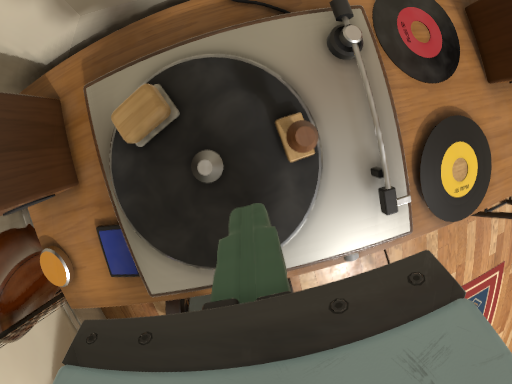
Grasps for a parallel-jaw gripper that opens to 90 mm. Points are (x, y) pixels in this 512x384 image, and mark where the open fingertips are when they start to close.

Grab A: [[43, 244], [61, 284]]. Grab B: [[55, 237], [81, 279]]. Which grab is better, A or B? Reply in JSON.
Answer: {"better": "A", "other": "slips"}

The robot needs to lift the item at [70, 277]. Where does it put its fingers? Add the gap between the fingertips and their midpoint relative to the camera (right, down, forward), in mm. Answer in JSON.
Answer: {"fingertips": [[46, 244], [72, 284]], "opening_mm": 90, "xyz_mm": [-371, 138, 379]}

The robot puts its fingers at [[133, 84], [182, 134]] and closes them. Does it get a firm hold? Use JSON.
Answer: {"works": true}

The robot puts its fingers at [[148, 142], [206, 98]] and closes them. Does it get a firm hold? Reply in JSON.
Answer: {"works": false, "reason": "finger_hits_object"}

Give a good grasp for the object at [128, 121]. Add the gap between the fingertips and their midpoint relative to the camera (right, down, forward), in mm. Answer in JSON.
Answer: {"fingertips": [[133, 84], [164, 148]], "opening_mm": 82, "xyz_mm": [-116, -82, 255]}

